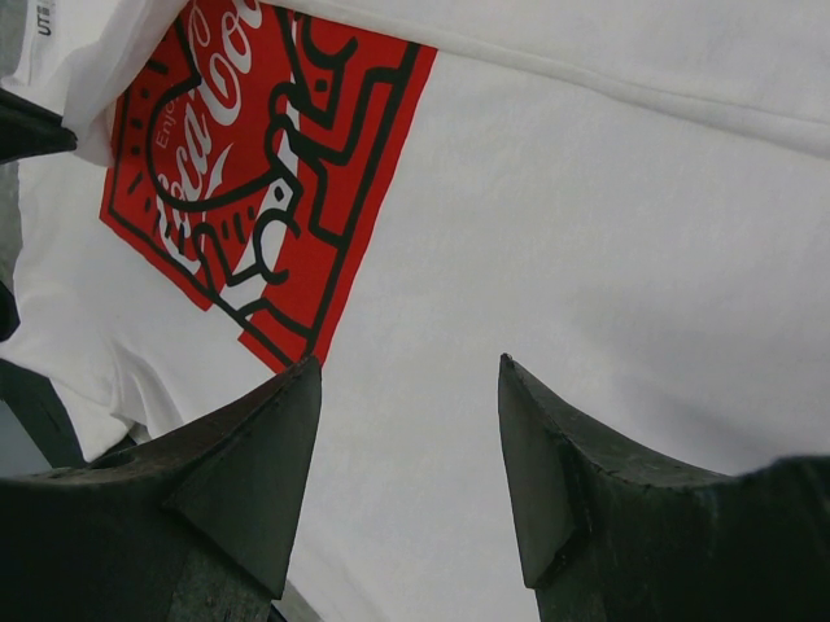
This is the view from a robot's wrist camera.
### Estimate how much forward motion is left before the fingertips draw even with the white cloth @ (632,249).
0.056 m

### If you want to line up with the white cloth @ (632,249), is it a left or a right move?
Right

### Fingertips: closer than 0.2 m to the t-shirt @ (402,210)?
Yes

